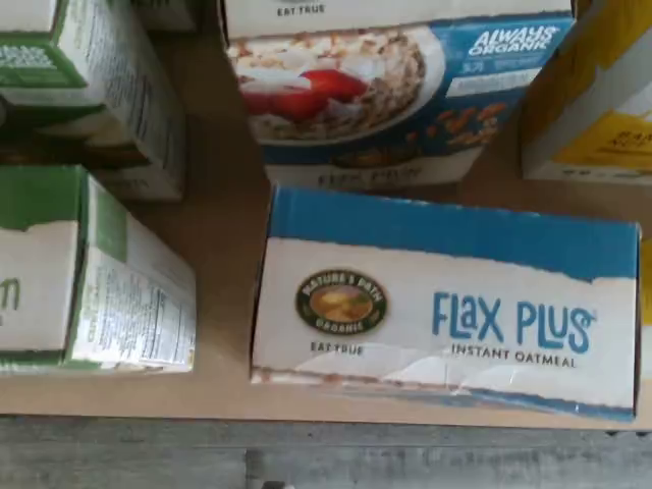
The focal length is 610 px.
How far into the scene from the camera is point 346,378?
193 mm

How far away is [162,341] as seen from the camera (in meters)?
0.31

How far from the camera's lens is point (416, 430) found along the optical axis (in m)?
0.47

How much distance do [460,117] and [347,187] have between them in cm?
10.4

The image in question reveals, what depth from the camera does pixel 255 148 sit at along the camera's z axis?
418mm

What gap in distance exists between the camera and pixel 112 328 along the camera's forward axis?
231 mm

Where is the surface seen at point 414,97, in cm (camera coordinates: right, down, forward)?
(3.5, -6.9, 26.8)

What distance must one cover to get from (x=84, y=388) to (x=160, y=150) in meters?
0.16

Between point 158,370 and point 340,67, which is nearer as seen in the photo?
point 340,67

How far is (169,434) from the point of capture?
462 millimetres

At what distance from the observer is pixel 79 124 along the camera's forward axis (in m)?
0.28

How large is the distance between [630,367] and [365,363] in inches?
3.31

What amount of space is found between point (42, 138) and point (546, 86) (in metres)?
0.28

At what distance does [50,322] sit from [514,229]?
0.15 metres

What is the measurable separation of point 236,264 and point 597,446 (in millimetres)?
304

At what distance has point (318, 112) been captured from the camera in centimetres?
27.3

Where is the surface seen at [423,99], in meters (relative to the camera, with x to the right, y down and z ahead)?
(0.039, -0.069, 0.272)

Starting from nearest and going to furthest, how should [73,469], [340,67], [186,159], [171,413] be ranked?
[340,67] → [171,413] → [186,159] → [73,469]

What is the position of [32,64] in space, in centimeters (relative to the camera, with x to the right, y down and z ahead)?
(-11.4, -7.2, 23.3)

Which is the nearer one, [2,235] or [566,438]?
[2,235]

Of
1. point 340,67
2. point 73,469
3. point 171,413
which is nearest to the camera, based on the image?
point 340,67

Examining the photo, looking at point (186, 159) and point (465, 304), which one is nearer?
point (465, 304)

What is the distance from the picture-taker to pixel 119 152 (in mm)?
315
